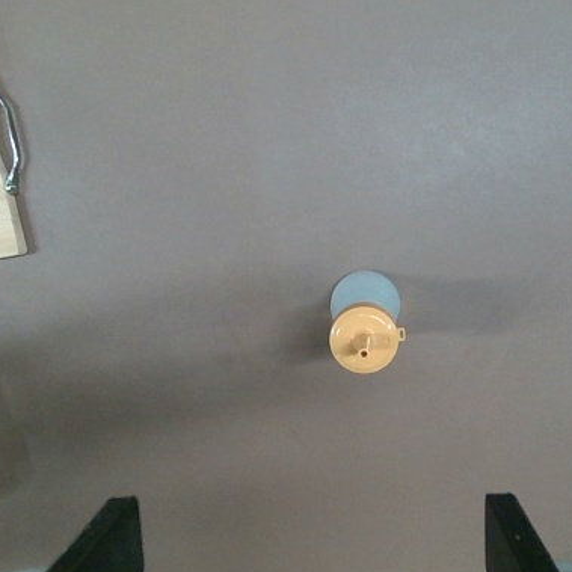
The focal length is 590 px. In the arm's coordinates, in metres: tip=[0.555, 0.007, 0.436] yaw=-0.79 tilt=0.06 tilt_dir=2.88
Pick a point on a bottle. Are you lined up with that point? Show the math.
Bottle: at (365, 325)
Going straight down, the gripper lands at: (356, 312)
Gap right in the picture ≈ 0.007 m
Gap up in the picture ≈ -0.008 m
Picture right, in the arm's axes = (cos(yaw), sin(yaw)) = (cos(-0.79), sin(-0.79)) = (0.704, -0.710)
Picture up, in the arm's axes = (-sin(yaw), cos(yaw)) = (0.710, 0.704)
Move = gap right × picture right + gap up × picture up = 0.007 × (0.704, -0.710) + (-0.008) × (0.710, 0.704) = (-0.001, -0.011) m
Target = tip + move = (0.555, 0.007) + (-0.001, -0.011) = (0.554, -0.004) m
Length of the move = √((-0.001)² + (-0.011)²) = 0.011 m
Lined up (within 0.02 m)? 0.011 < 0.02, so yes
